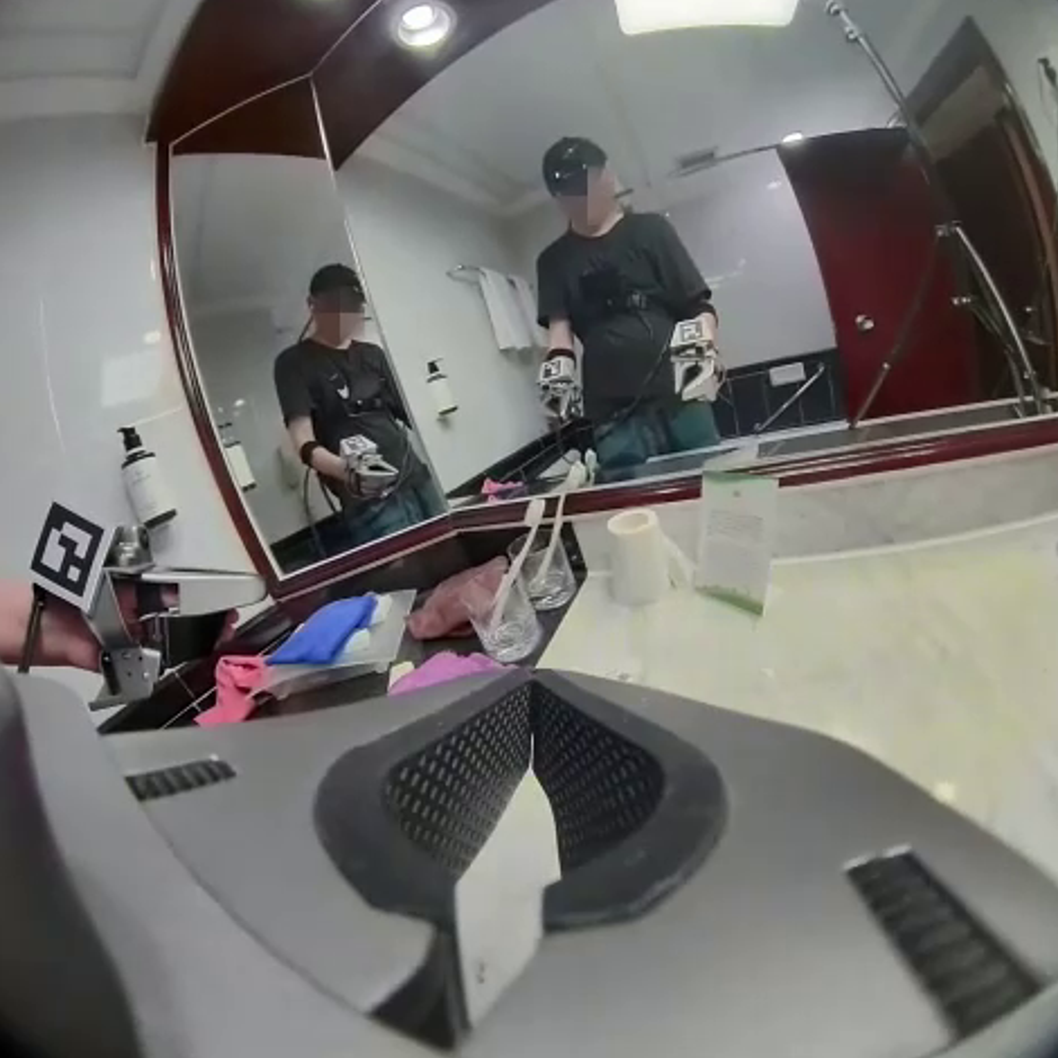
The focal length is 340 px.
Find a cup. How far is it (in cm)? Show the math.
Position in the image: (516, 633)
Endpoints: (476, 628), (533, 607)
Apparent size = √((533 − 476)² + (628 − 607)²) = 61 px
Physical size ≈ 7.1 cm
Distance from the camera = focal length × physical size / apparent size = 340 × 7.1 / 61 = 39.6 cm
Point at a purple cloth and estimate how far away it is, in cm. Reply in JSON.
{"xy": [446, 667], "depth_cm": 36.3}
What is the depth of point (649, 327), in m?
0.888
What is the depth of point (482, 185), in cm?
128.2
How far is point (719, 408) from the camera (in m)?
2.239
